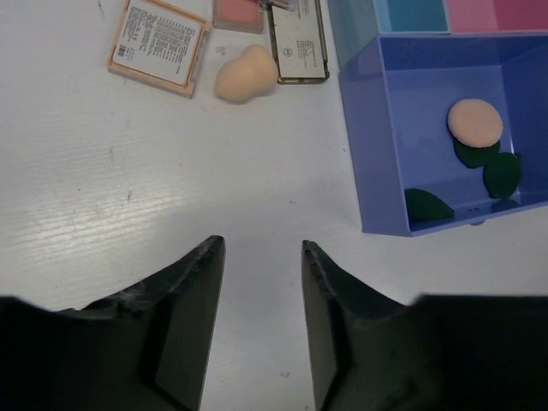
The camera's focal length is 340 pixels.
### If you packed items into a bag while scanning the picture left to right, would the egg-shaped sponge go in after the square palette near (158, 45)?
yes

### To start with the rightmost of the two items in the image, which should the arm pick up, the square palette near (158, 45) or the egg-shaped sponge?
the egg-shaped sponge

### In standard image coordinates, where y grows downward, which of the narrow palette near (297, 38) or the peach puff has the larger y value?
the peach puff

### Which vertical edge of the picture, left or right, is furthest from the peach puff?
left

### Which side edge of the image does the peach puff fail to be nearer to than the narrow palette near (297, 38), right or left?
left

